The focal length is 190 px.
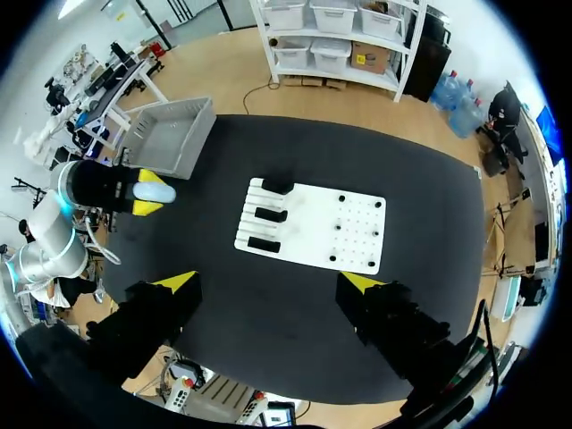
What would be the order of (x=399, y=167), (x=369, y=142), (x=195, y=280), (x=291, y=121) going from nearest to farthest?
(x=195, y=280) < (x=399, y=167) < (x=369, y=142) < (x=291, y=121)

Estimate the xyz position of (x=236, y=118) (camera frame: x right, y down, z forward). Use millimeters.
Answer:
(-109, -255, 485)

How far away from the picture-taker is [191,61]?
2016 mm

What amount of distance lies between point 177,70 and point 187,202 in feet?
9.61

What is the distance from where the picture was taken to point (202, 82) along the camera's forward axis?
5.743 feet

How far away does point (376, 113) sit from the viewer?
4.082 feet

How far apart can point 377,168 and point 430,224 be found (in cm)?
18.1

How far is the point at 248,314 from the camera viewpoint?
344mm

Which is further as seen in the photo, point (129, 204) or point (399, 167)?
point (399, 167)

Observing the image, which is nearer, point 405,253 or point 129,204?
point 129,204

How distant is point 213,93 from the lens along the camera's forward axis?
1.64m

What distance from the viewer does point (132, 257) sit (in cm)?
42.9

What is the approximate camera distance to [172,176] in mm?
454

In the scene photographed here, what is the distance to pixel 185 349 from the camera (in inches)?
13.28

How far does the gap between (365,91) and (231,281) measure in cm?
178.4

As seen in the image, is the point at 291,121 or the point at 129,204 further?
the point at 291,121

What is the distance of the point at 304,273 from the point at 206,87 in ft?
7.16

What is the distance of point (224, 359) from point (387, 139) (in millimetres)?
652

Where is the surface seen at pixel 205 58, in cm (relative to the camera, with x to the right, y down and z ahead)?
(-101.1, -217.6, 195.2)

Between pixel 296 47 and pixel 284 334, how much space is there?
175.4 cm

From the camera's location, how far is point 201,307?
362 millimetres

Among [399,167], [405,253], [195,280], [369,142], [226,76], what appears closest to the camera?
[195,280]

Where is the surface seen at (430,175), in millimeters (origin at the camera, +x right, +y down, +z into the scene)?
(379, -81, 341)
